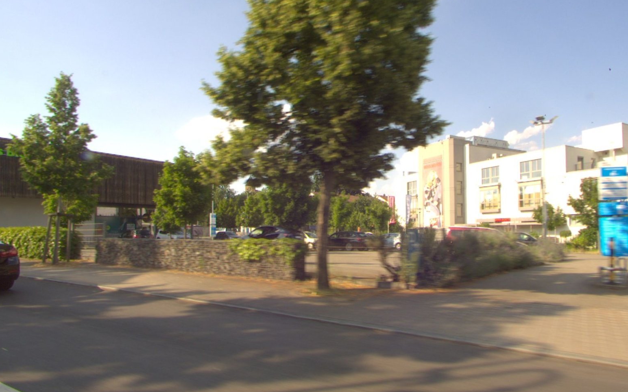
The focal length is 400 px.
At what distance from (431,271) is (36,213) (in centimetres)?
4908

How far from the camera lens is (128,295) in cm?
803

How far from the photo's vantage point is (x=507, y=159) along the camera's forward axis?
184 feet

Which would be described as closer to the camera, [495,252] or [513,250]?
[495,252]

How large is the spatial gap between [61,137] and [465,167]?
59.8 meters

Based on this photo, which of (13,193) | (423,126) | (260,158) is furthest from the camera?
(13,193)

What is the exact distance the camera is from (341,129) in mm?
7071

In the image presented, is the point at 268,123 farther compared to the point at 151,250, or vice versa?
the point at 151,250

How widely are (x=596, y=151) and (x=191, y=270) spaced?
5778 cm

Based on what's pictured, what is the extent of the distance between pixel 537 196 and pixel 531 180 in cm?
220

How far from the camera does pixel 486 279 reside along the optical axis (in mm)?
10773

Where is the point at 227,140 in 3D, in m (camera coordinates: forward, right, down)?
(9.59, -2.01, -1.25)

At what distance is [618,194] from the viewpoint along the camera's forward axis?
1219 centimetres

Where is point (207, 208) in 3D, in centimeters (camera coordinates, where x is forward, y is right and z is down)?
(2298, -599, 67)

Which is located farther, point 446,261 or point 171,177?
point 171,177

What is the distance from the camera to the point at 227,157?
8820 millimetres

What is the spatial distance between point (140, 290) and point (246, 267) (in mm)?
2525

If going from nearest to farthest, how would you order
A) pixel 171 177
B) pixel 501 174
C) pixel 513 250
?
pixel 513 250, pixel 171 177, pixel 501 174

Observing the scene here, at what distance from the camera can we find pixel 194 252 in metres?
11.1

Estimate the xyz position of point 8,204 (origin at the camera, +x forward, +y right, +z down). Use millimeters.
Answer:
(43464, -31788, 937)

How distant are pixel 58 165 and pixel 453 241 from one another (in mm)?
12630

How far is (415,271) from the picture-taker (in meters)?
8.77

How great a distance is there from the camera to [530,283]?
9845mm
